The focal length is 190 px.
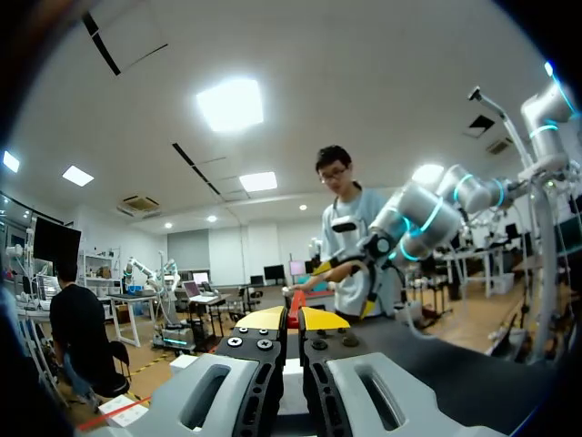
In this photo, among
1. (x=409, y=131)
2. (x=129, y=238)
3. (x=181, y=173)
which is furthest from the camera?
(x=129, y=238)

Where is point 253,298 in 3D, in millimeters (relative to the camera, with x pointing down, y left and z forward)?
(1627, 938, 4014)

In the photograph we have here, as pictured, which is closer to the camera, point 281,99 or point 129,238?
point 281,99

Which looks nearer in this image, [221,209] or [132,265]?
[132,265]

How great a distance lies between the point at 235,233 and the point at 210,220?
0.80 metres

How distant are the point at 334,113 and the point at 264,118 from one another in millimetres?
789

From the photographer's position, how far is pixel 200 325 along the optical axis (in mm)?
2043

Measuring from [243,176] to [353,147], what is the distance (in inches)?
70.87

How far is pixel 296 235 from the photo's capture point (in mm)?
5090

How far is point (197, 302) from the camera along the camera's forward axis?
78.38 inches

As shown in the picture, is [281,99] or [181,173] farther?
[181,173]

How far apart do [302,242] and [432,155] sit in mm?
3760

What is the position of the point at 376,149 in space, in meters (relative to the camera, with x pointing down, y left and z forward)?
(-1.187, -1.285, 2.685)

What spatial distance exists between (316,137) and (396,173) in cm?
226.6

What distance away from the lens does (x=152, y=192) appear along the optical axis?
2815mm

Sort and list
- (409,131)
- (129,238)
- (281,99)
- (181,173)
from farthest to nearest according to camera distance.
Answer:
(129,238) → (181,173) → (409,131) → (281,99)

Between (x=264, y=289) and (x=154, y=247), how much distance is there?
3.68 metres

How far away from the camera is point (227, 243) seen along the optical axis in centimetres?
505.2

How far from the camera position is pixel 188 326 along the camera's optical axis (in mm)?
2108

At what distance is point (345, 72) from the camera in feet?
4.34

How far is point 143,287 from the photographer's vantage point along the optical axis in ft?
11.83

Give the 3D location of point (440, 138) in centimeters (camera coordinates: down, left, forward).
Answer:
(-143.4, -241.3, 228.8)

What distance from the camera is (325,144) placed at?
8.162ft
